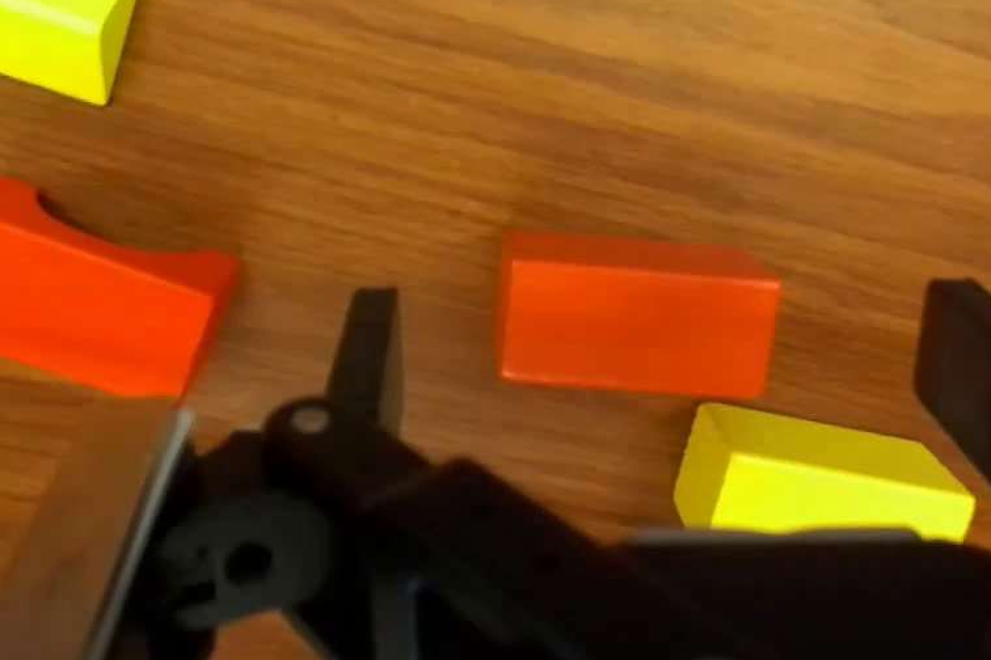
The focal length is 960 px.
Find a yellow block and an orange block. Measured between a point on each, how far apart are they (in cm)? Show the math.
Yellow block: at (830, 487), depth ≈ 22.1 cm
Orange block: at (637, 324), depth ≈ 21.3 cm
Gap in the image plane ≈ 6.0 cm
Depth gap = 22.1 - 21.3 = 0.8 cm
Total distance = √(gap in the image plane² + depth gap²) = √(6.0² + 0.8²) = 6.1 cm
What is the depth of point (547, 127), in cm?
23.2
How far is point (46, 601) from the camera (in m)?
0.087
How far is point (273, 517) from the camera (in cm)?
10.9
